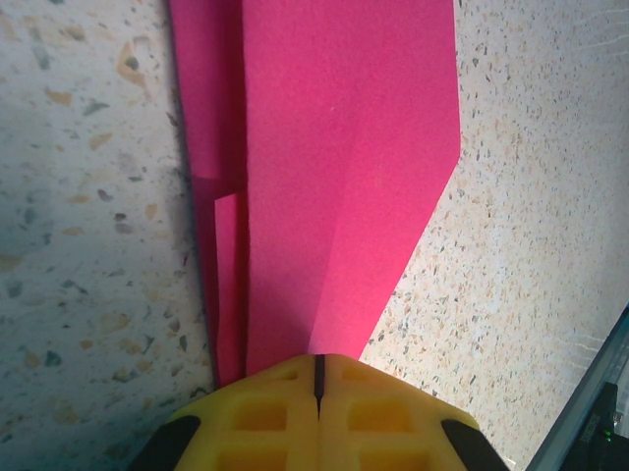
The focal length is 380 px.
(1) What's the camera depth reading for the folded pink paper at (x=344, y=147)? In centimetres, please.
Solution: The camera sees the folded pink paper at (x=344, y=147) at a depth of 9.2 centimeters.
(2) How far from the camera would you say the spot at (x=169, y=422) is? In centimetres, please.
Solution: From the lens, the spot at (x=169, y=422) is about 6.2 centimeters away.
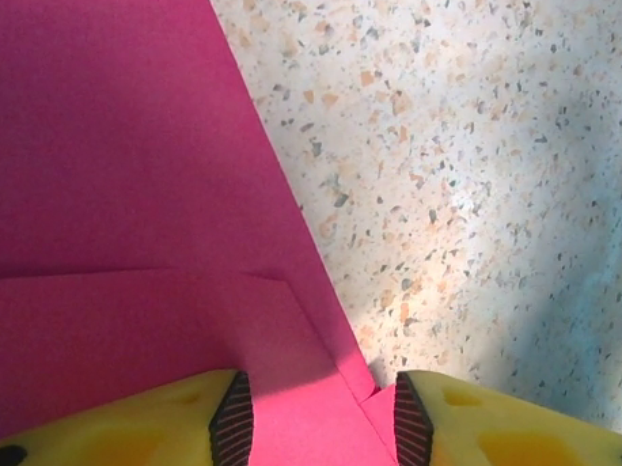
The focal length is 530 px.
(3) What's the camera depth reading for the paper at (x=56, y=146)? In centimetres, please.
Solution: The camera sees the paper at (x=56, y=146) at a depth of 6.9 centimeters.
(4) How far from the camera would you say the spot at (x=74, y=155) is? In centimetres, please.
Solution: From the lens, the spot at (x=74, y=155) is about 7.0 centimeters away.
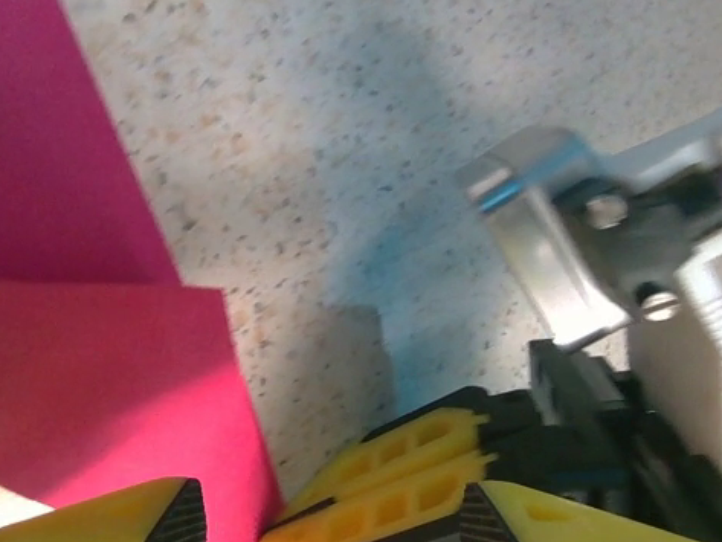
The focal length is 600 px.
(5) What's the camera depth reading for the ribbed yellow block at (x=386, y=496)? In centimetres, please.
Solution: The camera sees the ribbed yellow block at (x=386, y=496) at a depth of 13.6 centimeters.
(6) How far from the camera would you say the spot at (x=432, y=365) is? In centimetres, please.
Solution: From the lens, the spot at (x=432, y=365) is about 20.0 centimeters away.
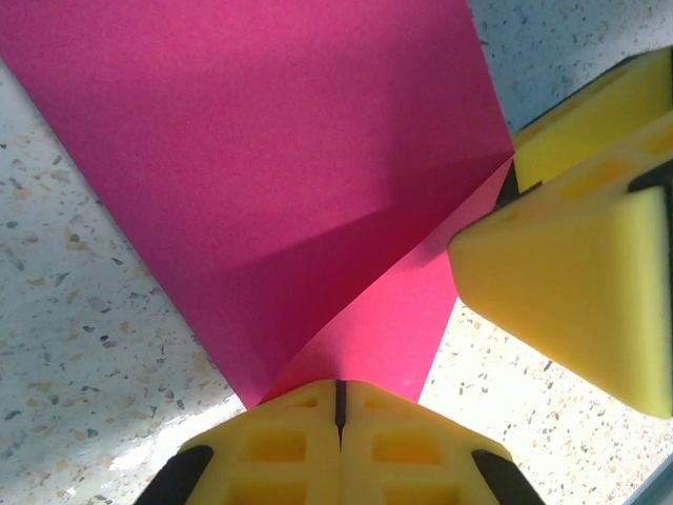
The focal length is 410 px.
(7) What's the camera depth reading for the magenta-pink folded paper sheet at (x=262, y=158)? In centimetres, please.
Solution: The camera sees the magenta-pink folded paper sheet at (x=262, y=158) at a depth of 10.2 centimeters.
(8) How far from the camera would you say the spot at (x=271, y=448) is? In centimetres, please.
Solution: From the lens, the spot at (x=271, y=448) is about 7.0 centimeters away.
